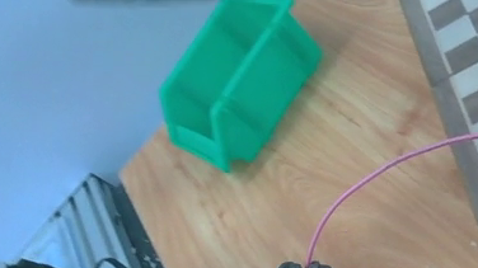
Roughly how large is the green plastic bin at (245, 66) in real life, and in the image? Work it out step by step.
Physical size: about 19.2 cm
Edge pixels: (189, 151), (290, 0)
Size in the image = sqrt((290 - 189)^2 + (151 - 0)^2) = 182 px
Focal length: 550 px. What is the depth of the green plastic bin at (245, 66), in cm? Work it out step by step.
Distance = focal length * physical size / size in the image = 550 * 19.2 / 182 = 58.0 cm
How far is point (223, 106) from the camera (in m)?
0.53
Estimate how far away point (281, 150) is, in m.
0.57
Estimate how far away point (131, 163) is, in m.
0.72
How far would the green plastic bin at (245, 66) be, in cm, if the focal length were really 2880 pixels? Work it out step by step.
Distance = focal length * physical size / size in the image = 2880 * 19.2 / 182 = 303.8 cm
